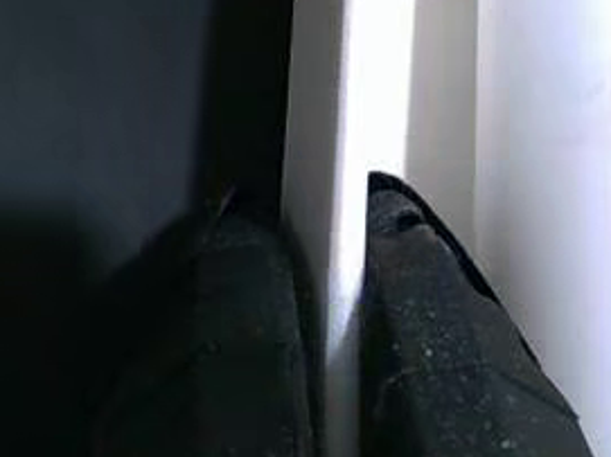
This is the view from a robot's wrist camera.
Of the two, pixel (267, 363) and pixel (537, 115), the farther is pixel (537, 115).
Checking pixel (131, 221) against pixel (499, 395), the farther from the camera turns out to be pixel (131, 221).
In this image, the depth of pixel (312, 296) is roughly 8.1 centimeters.
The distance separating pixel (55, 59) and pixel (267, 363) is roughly 4.8 centimeters.
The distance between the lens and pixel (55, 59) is 9.8 centimeters.
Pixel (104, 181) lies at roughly 9.8 centimeters from the camera.
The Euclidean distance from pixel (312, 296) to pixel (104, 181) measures 3.1 centimeters.
